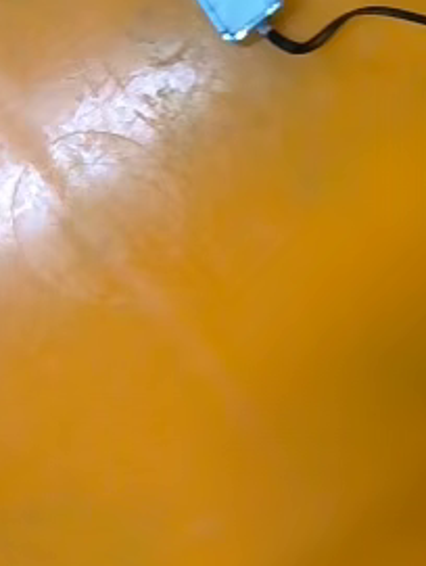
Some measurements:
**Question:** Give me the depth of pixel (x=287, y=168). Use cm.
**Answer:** roughly 14.8 cm

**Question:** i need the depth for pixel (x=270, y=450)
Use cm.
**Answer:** roughly 16.3 cm

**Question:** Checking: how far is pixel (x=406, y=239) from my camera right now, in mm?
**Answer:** roughly 149 mm

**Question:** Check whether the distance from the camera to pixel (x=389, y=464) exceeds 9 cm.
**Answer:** yes

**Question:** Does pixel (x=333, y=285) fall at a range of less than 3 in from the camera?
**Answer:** no

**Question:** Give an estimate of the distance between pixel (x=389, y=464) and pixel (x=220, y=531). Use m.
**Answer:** roughly 0.038 m

